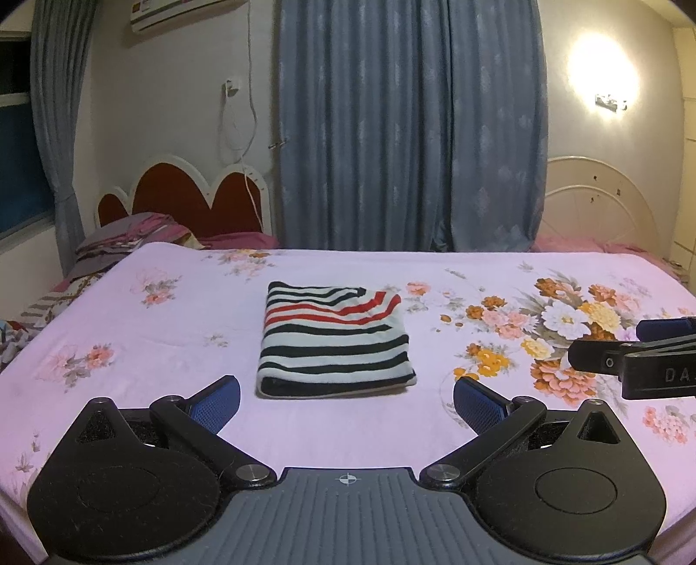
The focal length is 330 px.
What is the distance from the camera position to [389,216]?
6.070ft

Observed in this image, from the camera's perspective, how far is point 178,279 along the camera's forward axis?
0.734 metres

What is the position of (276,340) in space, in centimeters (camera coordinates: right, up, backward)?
(-10.6, -5.9, -46.7)

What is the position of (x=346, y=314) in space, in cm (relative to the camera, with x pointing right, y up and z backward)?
(-0.4, -2.3, -55.8)

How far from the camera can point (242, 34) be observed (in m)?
1.417

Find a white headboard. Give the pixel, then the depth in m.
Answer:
[600, 204], 1.719 m

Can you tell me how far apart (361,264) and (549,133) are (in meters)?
1.737

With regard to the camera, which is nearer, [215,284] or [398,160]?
[215,284]

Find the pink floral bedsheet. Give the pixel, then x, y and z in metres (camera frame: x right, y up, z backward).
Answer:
(152, 347), at (-0.347, -0.083, -0.498)

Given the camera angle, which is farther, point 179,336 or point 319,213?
point 319,213

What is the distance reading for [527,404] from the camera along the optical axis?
0.089 metres

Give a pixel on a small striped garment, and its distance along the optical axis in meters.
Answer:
(335, 343), 0.475 meters

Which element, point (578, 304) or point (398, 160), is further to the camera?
point (398, 160)

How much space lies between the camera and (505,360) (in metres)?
0.482

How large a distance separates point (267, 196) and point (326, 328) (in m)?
1.585

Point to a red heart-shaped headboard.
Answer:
(191, 195)

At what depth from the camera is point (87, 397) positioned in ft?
1.215

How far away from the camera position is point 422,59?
1.402 metres

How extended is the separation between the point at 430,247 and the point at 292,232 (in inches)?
33.01

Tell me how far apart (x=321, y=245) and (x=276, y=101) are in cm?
93.5

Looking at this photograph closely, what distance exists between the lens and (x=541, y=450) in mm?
62
